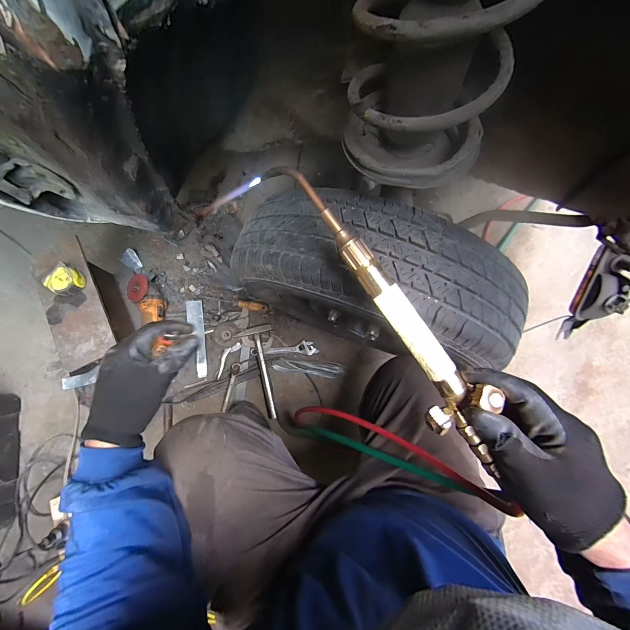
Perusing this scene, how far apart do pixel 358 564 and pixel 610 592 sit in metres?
0.215

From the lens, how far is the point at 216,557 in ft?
1.165

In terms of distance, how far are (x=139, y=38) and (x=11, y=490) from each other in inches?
46.21

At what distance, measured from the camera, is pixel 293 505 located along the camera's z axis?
0.423m

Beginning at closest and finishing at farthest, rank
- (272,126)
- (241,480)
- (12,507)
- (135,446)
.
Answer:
(135,446), (241,480), (272,126), (12,507)

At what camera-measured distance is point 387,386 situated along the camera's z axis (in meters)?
0.601

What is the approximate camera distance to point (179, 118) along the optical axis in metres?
0.402

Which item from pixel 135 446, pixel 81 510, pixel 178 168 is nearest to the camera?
pixel 81 510

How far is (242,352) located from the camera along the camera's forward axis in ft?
3.007

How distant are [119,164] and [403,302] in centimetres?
36.3

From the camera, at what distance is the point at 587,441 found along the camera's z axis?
0.229 m

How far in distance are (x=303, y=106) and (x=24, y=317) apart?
1.163 m

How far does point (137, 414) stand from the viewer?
1.114ft

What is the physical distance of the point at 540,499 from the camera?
9.26 inches

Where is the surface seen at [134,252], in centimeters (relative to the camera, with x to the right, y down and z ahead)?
(-61.8, -21.6, 98.7)

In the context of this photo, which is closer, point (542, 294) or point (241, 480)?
point (241, 480)

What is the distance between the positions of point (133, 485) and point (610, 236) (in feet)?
2.681

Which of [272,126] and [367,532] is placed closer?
[367,532]

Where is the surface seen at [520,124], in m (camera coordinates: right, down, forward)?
(0.289, -0.267, 0.405)

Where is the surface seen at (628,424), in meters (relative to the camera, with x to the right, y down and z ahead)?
(0.982, 0.343, 0.903)

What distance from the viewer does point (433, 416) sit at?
27.0 centimetres

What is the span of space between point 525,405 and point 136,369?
15.79 inches
